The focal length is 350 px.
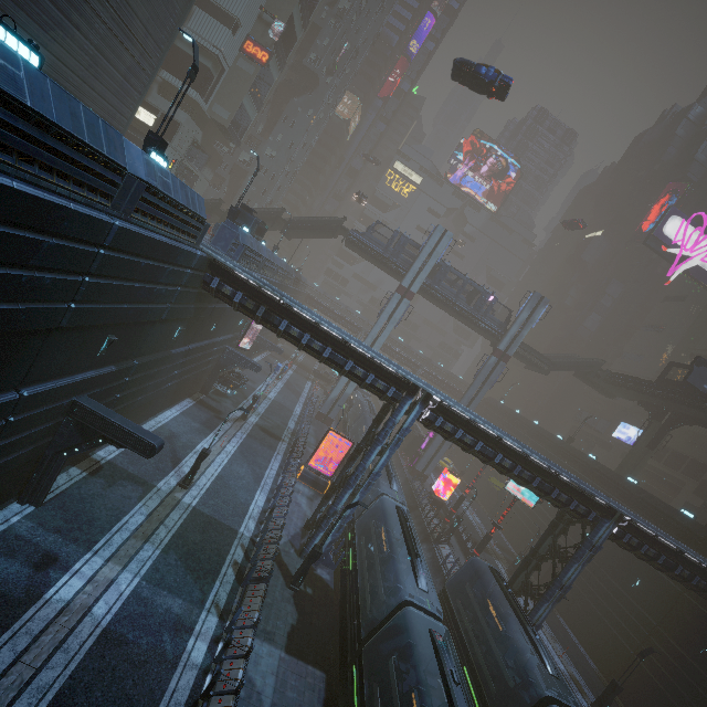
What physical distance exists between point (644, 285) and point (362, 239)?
6382 centimetres

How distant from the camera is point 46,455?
44.9 feet

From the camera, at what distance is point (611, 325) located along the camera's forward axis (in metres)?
71.2

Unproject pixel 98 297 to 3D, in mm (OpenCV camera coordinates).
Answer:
(-8199, -1796, 11383)

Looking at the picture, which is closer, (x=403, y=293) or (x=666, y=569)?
(x=666, y=569)

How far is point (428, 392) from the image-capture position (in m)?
19.1

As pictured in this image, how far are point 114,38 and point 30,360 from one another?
763 inches

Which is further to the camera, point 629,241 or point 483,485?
point 629,241

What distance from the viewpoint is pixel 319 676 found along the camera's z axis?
48.0ft

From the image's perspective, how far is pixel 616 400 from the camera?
5978cm

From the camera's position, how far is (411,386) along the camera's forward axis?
19.1 meters

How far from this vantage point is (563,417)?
2847 inches

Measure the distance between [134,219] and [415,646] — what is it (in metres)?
18.0

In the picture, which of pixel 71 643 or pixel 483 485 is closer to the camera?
pixel 71 643

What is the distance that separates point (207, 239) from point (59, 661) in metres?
25.1

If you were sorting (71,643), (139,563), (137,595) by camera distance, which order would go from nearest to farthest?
1. (71,643)
2. (137,595)
3. (139,563)

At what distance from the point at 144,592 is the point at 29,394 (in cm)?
861

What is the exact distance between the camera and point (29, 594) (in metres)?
11.5

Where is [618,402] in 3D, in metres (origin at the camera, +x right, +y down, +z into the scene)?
(44.42, 8.25, 59.34)

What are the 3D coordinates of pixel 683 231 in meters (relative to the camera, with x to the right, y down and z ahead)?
(49.79, -18.43, 53.38)

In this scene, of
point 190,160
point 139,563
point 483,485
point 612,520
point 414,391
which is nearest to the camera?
point 139,563

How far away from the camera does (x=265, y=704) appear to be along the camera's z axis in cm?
1260

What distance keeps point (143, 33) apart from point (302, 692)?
33.7 m
